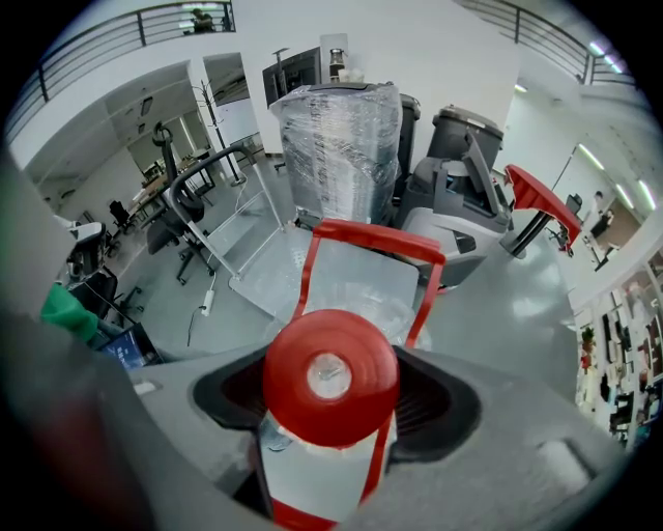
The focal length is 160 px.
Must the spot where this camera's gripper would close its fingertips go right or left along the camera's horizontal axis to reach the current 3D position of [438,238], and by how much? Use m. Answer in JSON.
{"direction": "right", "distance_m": 0.557}

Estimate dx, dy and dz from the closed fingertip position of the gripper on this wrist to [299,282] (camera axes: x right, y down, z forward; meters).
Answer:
(-0.178, 0.036, 0.806)

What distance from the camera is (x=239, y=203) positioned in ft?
6.170

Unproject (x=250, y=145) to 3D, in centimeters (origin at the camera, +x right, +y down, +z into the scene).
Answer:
(-207.6, -312.3, 316.1)

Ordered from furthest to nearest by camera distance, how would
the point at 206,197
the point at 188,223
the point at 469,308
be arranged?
1. the point at 206,197
2. the point at 469,308
3. the point at 188,223

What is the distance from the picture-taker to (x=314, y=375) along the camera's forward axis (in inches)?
2.87

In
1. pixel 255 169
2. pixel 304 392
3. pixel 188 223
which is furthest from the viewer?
pixel 255 169

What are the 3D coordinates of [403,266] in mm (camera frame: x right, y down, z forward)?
(454, -10, 937)

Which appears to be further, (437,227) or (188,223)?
(437,227)

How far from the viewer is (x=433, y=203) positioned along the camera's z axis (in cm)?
60.5

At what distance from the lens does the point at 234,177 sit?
2.460 m

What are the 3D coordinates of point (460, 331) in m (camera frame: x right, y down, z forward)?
(0.872, 0.430, 0.841)

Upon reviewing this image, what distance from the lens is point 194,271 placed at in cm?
126.3

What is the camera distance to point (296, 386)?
0.070 meters

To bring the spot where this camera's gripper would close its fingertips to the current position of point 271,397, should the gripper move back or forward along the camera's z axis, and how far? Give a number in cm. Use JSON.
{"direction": "back", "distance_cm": 3.6}

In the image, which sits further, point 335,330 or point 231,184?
point 231,184

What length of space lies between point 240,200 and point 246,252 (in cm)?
110.2

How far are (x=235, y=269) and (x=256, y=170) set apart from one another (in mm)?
841

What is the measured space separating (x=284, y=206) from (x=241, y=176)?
164.0 cm

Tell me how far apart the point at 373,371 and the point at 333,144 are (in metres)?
0.899

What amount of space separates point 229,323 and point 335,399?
1207mm

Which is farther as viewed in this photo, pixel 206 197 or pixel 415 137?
pixel 206 197

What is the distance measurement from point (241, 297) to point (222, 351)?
41.1cm

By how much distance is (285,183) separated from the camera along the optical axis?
2.098 metres

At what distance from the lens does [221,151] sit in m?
0.576

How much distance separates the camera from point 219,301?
3.517 feet

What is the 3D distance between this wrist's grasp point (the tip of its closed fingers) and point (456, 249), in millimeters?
879
